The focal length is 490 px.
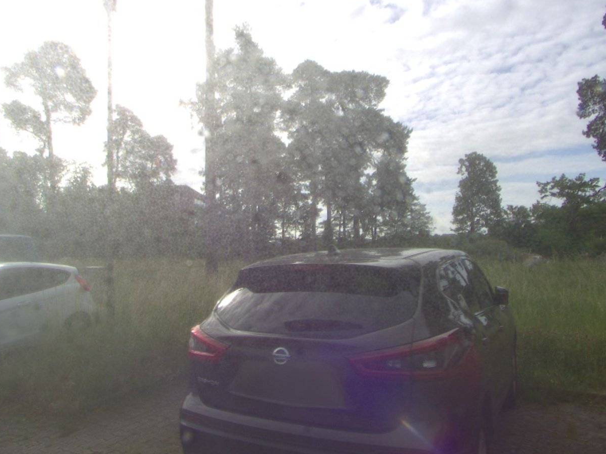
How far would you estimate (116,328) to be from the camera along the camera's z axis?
612cm

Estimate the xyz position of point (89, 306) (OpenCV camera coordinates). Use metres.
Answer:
(-2.95, 1.05, 6.56)

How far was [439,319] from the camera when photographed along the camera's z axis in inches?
101

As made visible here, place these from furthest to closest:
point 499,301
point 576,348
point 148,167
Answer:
point 148,167 → point 576,348 → point 499,301

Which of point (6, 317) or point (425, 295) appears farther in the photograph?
point (6, 317)

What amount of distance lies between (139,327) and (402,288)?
4.45 metres

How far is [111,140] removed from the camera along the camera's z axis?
265 inches

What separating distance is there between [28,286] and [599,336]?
25.6 ft

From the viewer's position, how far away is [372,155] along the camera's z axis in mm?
49800

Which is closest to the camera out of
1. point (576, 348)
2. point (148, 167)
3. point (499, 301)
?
point (499, 301)

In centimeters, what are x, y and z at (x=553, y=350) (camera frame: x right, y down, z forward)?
(296, 142, 608)

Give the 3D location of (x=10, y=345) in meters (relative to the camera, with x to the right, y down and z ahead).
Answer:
(-4.24, 1.64, 6.74)

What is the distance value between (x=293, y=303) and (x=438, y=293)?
109 centimetres

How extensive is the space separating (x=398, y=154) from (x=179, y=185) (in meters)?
29.0

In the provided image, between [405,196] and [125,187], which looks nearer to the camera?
[405,196]

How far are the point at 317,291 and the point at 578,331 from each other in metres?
5.23

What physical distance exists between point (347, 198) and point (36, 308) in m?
54.4

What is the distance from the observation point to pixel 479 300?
11.9ft

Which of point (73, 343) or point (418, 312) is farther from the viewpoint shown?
point (73, 343)

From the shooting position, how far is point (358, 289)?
2.72m

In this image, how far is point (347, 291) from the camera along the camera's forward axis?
319 centimetres

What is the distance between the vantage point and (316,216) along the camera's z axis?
50.5m

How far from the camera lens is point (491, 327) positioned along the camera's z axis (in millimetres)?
3373
